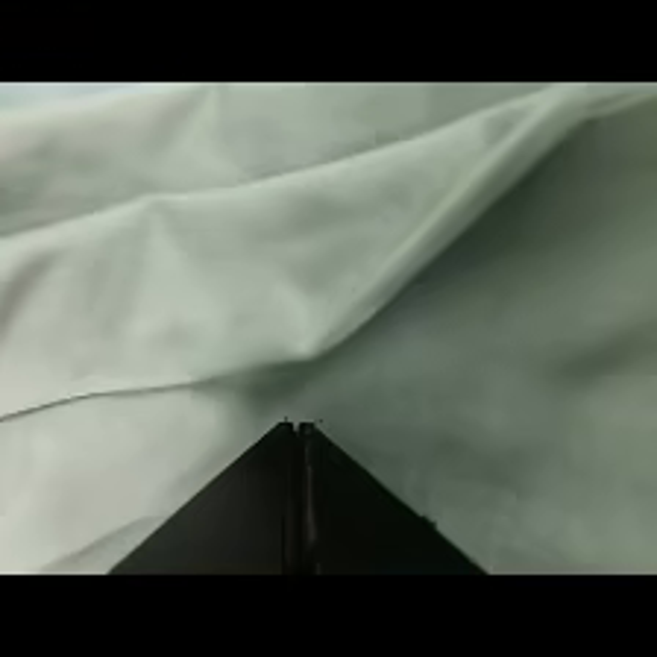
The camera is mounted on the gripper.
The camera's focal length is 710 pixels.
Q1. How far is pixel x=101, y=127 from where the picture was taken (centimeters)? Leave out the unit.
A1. 18.6

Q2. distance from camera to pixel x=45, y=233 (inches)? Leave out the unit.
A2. 7.2

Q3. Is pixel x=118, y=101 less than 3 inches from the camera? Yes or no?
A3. No

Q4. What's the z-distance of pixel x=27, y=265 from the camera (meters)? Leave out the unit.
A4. 0.180

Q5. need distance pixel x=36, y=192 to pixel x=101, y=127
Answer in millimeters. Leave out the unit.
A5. 24

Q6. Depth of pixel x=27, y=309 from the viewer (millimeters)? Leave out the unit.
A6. 183

